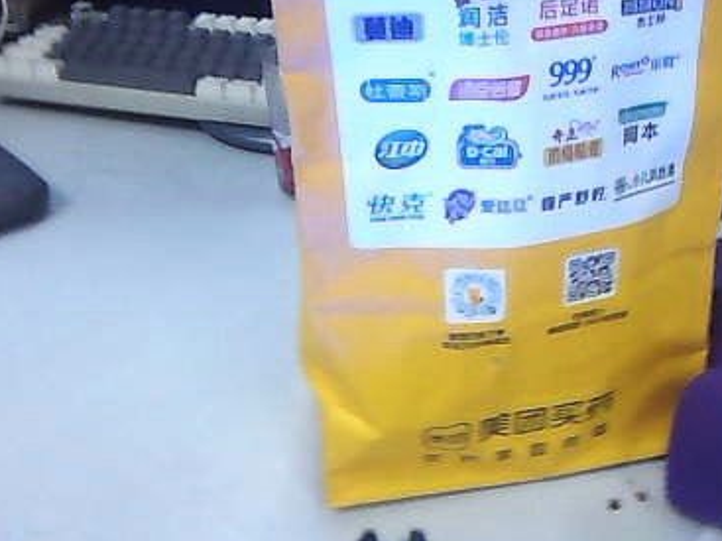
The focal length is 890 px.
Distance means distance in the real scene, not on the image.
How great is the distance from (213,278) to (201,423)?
12.0 centimetres

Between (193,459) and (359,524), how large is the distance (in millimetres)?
77

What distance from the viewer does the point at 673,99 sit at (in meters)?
0.268

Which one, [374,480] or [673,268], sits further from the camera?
[374,480]

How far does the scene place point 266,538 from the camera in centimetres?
33.8

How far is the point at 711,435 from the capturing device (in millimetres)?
292

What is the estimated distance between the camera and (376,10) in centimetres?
24.2

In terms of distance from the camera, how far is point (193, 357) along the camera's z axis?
1.435ft

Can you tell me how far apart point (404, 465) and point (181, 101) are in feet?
1.345

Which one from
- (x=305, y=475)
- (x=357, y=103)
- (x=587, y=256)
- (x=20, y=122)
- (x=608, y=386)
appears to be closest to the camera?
(x=357, y=103)

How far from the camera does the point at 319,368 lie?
310 mm

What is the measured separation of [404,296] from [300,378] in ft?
0.466

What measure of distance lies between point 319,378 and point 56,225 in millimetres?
305

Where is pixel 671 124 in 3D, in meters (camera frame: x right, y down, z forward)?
(0.099, -0.046, 0.274)

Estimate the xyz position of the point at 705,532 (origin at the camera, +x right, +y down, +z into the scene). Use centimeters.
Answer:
(12.4, 9.4, 31.9)

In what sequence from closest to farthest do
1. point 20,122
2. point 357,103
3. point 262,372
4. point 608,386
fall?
point 357,103 → point 608,386 → point 262,372 → point 20,122

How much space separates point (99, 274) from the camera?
1.668ft

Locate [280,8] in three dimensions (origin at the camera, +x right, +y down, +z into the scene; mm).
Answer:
(-22, -72, 245)

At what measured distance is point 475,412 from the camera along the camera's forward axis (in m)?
0.316

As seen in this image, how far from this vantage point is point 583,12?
0.808 feet

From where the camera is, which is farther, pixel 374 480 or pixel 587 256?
pixel 374 480

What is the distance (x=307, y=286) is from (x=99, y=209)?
0.323 m

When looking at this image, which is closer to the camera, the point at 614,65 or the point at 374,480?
the point at 614,65
